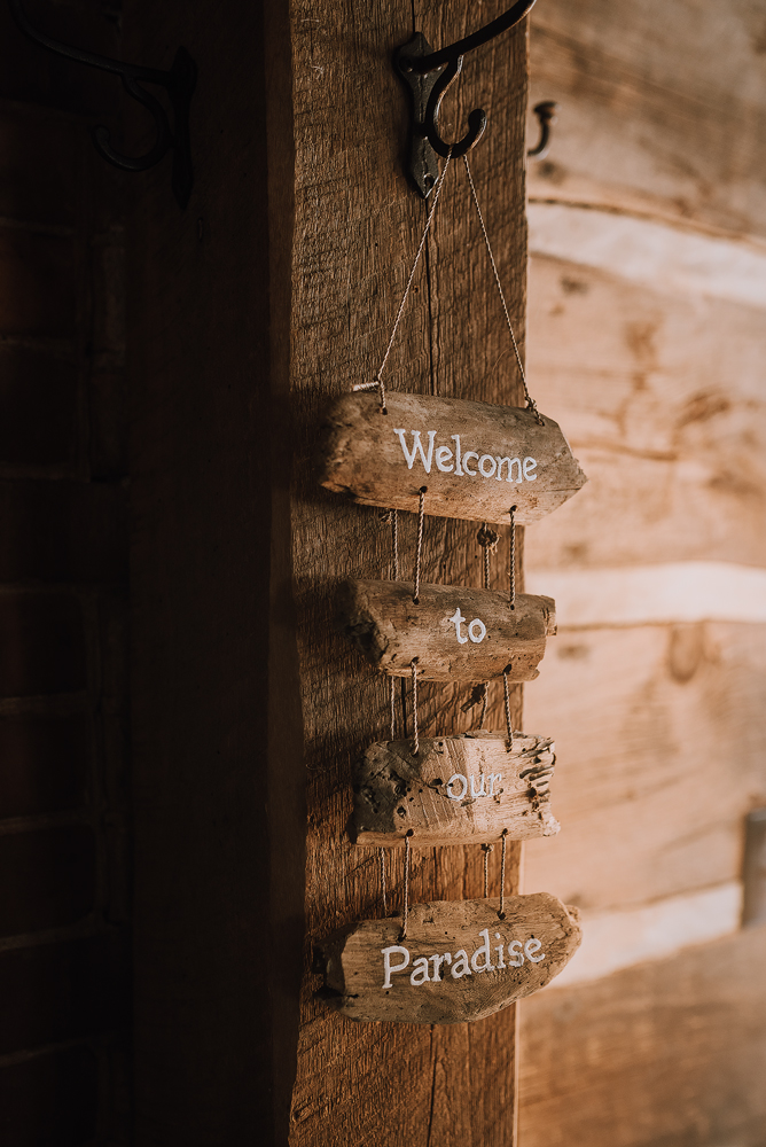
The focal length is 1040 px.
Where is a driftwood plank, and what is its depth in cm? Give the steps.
Location: (446, 457)
Endpoints: (322, 441), (584, 475)
Size in pixels = sqrt((584 - 322)^2 + (475 - 441)^2) = 264 px
True size ≈ 19.3 cm
Distance = focal length * true size / size in pixels = 1040 * 19.3 / 264 = 76.0 cm
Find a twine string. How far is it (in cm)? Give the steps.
Location: (502, 298)
Endpoints: (463, 156), (539, 424)
Size in pixels = sqrt((539 - 463)^2 + (424 - 156)^2) = 279 px
True size ≈ 21.8 cm
Distance = focal length * true size / size in pixels = 1040 * 21.8 / 279 = 81.3 cm
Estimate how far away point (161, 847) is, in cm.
97.2
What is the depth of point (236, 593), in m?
0.84
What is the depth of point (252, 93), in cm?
79.4
